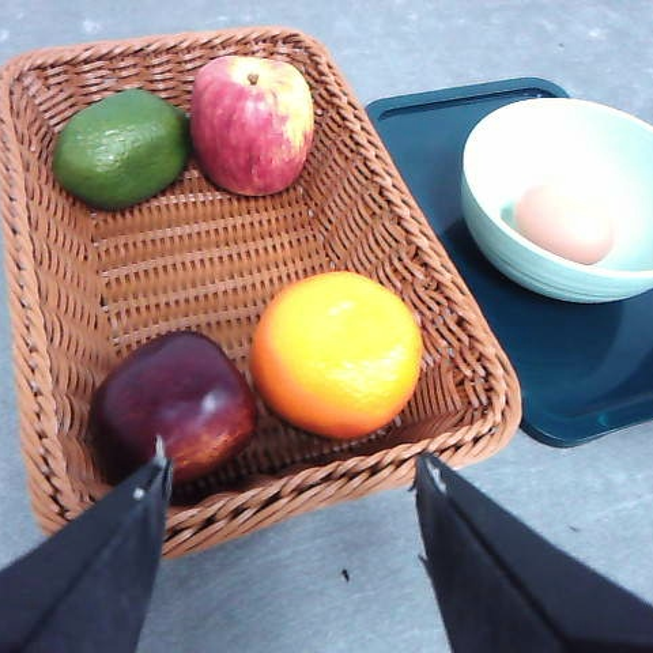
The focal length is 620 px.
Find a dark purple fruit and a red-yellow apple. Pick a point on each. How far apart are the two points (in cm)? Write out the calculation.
Dark purple fruit: at (177, 391), depth ≈ 23.8 cm
Red-yellow apple: at (252, 121), depth ≈ 32.2 cm
Gap across the image ≈ 13.3 cm
Depth gap = 32.2 − 23.8 = 8.4 cm
Total distance = √(gap across the image² + depth gap²) = √(13.3² + 8.4²) = 15.7 cm
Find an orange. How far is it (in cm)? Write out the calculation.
Position in the image: (338, 347)
Opposite edges: (257, 327), (417, 380)
Size in pixels = √((417 − 257)² + (380 − 327)²) = 169 px
Real size ≈ 7.3 cm
Distance = focal length × real size ÷ size in pixels = 620 × 7.3 ÷ 169 = 26.8 cm
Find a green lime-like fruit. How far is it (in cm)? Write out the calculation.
Position in the image: (123, 148)
Opposite edges: (59, 181), (187, 117)
Size in pixels = √((187 − 59)² + (181 − 117)²) = 143 px
Real size ≈ 7.9 cm
Distance = focal length × real size ÷ size in pixels = 620 × 7.9 ÷ 143 = 34.3 cm
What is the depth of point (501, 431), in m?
0.250
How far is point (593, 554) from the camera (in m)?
0.285
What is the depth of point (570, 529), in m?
0.291
